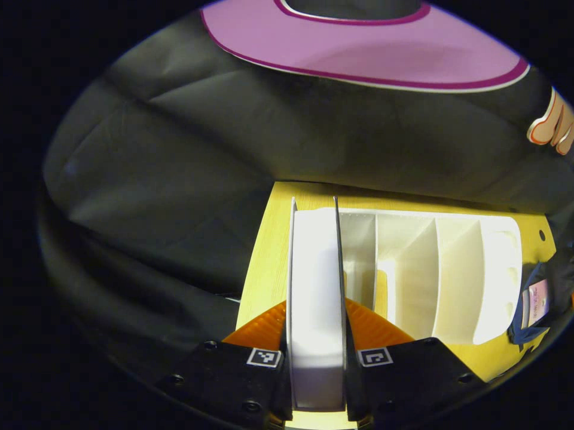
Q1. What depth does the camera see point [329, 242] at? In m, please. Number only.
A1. 0.132

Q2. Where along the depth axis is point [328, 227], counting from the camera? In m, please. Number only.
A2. 0.140

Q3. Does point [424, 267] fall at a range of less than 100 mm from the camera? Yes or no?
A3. no

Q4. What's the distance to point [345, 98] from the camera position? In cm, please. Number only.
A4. 16.4

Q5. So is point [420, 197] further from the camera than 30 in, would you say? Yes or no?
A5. no

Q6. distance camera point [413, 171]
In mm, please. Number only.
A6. 257

